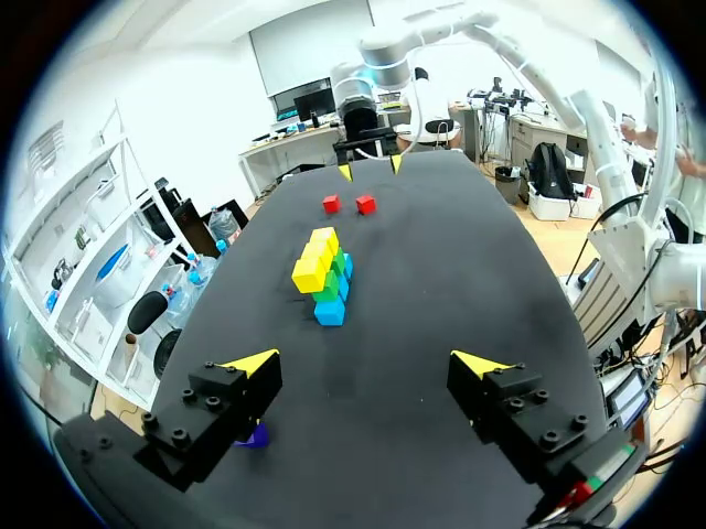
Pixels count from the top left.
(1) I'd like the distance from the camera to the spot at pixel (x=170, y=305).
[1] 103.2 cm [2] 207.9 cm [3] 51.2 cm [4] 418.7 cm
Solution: [1] 103.2 cm
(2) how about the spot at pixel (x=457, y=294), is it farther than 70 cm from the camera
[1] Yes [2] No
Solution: [2] No
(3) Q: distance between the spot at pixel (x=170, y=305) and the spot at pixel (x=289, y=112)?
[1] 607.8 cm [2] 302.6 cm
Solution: [2] 302.6 cm
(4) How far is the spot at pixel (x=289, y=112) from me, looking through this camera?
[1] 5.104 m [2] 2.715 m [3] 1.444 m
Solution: [2] 2.715 m
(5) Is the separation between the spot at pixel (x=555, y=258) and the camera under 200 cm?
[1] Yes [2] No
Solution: [1] Yes
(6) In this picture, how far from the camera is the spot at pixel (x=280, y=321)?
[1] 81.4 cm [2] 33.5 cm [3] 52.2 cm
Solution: [2] 33.5 cm
